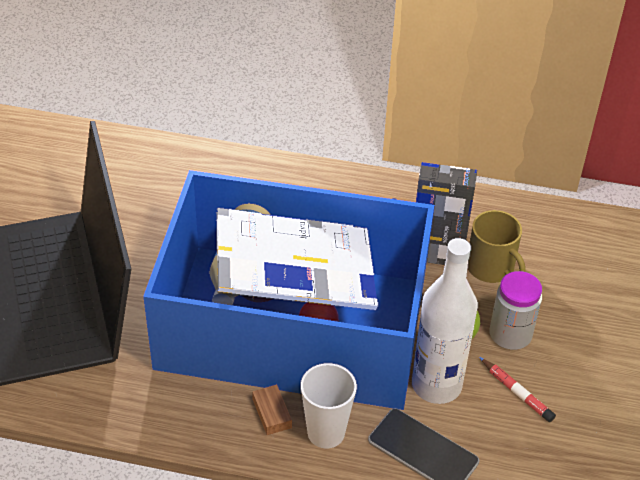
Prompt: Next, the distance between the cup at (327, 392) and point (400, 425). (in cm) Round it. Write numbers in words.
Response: twelve centimetres

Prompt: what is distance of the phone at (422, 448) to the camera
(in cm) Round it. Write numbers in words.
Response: one hundred seventy-two centimetres

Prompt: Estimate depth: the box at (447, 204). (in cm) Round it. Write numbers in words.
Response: one hundred eighty-seven centimetres

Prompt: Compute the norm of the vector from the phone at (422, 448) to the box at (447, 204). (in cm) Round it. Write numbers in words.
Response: thirty-nine centimetres

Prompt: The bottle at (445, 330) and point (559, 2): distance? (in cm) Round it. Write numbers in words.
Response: one hundred fifty-five centimetres

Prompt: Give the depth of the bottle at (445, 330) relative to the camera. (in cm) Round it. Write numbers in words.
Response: one hundred sixty-six centimetres

